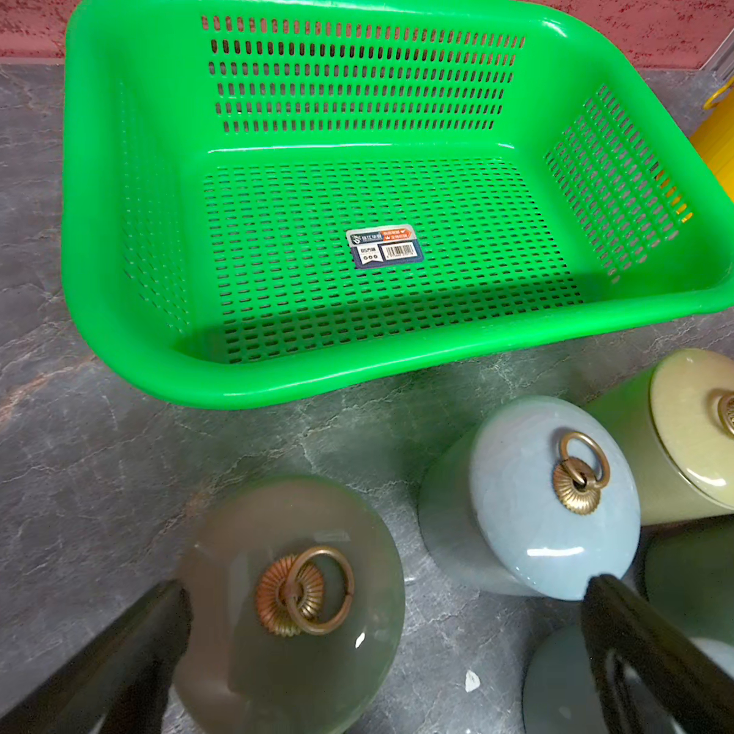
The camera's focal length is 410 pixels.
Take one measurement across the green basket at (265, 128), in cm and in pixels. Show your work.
Actual span ≈ 37.4 cm
Edges: (63, 204), (731, 204)
Span in pixels = 731 − 63 = 668 px
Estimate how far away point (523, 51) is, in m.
0.337
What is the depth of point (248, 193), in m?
0.309
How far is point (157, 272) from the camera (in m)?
0.215
